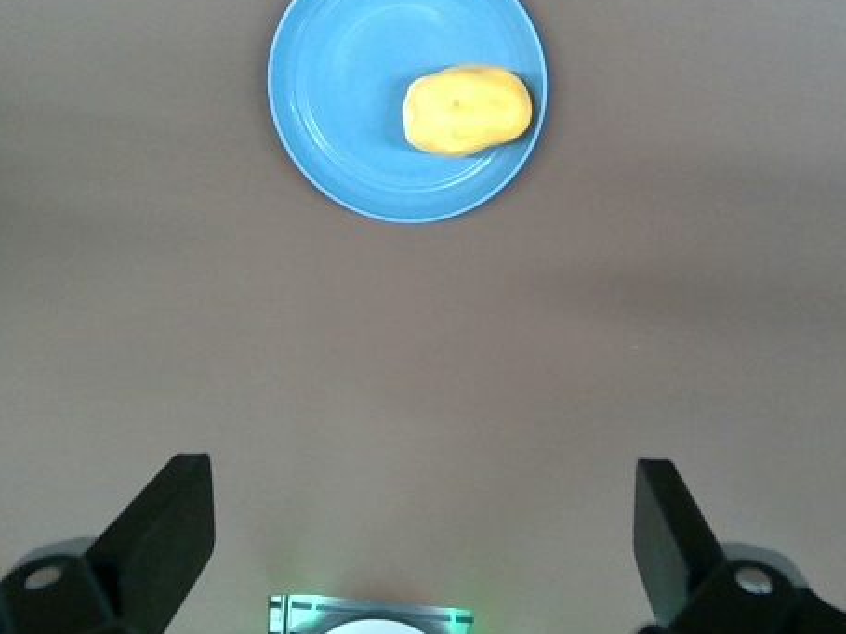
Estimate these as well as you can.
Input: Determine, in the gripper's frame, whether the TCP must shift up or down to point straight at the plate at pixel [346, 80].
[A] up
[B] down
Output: [A]
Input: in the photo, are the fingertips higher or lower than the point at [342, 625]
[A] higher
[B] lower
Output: [A]
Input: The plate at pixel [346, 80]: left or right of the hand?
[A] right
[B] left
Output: [B]
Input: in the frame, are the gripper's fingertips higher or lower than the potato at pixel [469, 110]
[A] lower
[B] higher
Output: [A]
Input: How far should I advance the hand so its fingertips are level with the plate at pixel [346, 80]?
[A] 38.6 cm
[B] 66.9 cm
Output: [A]
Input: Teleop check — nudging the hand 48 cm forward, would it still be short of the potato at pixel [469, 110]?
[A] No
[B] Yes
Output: [A]
